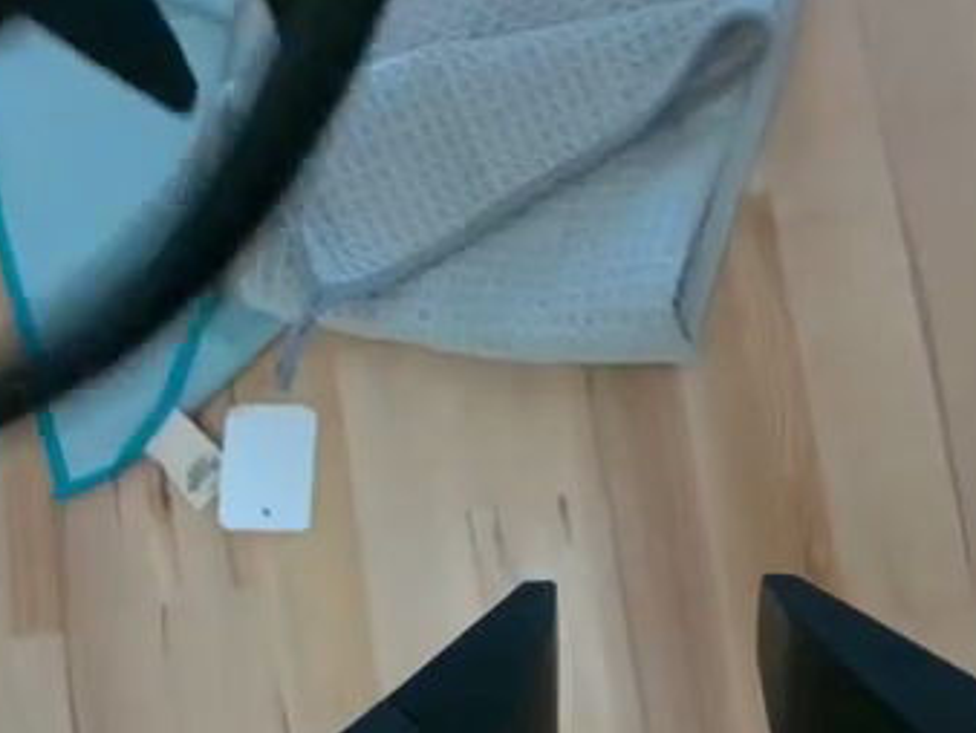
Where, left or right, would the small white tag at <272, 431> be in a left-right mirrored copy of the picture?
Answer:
right
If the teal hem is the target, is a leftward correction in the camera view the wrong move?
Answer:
no
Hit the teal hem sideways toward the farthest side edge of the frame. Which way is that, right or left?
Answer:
right
